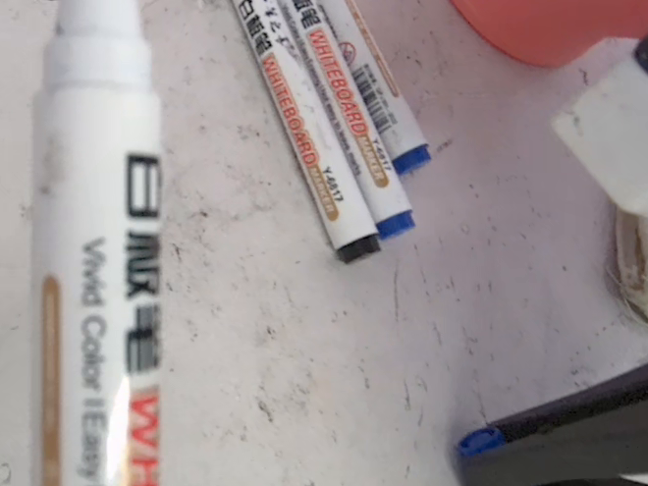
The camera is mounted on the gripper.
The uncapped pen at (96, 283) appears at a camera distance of 5.9 cm.
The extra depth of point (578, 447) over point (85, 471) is 13.7 cm.
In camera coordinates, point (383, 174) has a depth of 24.2 cm.
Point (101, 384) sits 5.9 cm from the camera.
